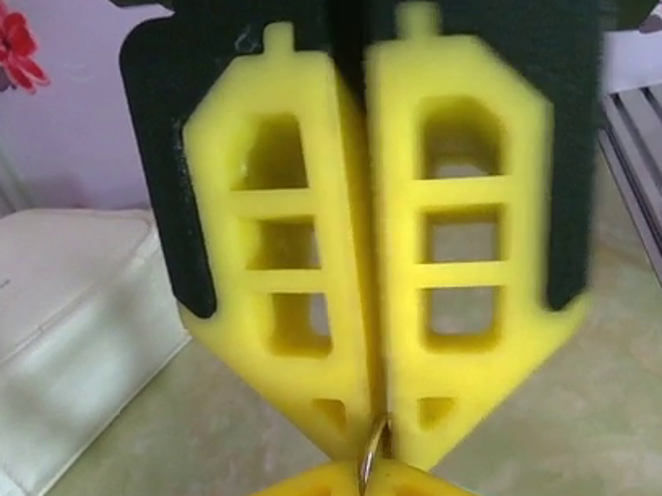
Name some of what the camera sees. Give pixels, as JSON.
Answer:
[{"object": "keyring", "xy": [375, 440]}]

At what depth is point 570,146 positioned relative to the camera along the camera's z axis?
0.072 metres

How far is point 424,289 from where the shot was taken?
83mm

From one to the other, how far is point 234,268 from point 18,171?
854mm

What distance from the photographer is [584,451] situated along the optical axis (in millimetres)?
318

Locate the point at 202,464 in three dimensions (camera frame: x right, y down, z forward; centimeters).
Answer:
(-7.9, 13.3, 39.3)

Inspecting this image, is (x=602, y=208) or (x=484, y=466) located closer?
(x=484, y=466)

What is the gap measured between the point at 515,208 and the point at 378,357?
0.031 meters

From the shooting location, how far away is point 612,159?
554 mm

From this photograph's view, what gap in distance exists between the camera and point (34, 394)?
0.401 meters

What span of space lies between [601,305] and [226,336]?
0.369 meters

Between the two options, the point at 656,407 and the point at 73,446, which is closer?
the point at 656,407

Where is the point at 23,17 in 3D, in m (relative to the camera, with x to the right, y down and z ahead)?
(-0.344, -0.259, 0.725)

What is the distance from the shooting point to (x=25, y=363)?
1.300ft

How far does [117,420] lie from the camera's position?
453 millimetres

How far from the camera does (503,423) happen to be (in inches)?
13.73

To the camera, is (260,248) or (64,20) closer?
(260,248)

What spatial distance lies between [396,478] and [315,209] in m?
0.037
